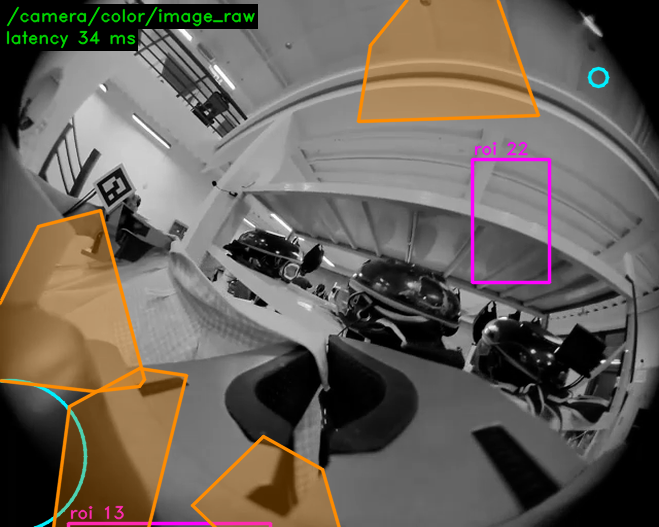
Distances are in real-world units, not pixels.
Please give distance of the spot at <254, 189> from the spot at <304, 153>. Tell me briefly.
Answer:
About 136.6 cm apart.
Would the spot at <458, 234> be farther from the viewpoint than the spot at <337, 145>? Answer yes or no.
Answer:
No
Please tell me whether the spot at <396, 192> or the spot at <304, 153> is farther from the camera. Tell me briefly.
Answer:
I think the spot at <304, 153>.
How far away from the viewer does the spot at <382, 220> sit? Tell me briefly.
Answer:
61.3 cm or so.
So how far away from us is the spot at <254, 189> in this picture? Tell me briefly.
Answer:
79.1 cm or so.
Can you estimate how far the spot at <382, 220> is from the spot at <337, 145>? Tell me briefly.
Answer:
About 136.2 cm, straight-line.
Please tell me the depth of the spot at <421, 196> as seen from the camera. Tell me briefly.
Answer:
I'd say 37.5 cm.
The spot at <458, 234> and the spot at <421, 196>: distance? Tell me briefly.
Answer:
Somewhere around 20.6 cm.
